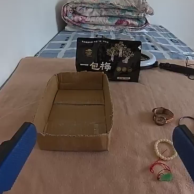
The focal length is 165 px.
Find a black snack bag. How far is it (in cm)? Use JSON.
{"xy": [109, 59], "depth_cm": 59.3}
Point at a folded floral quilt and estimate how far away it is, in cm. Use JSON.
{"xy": [106, 12], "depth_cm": 125.5}
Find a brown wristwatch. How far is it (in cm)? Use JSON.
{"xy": [162, 115], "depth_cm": 43.8}
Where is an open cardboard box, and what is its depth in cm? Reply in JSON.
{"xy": [75, 112], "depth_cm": 44.9}
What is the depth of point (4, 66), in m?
0.58
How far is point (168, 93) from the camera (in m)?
0.54
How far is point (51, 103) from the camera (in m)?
0.47
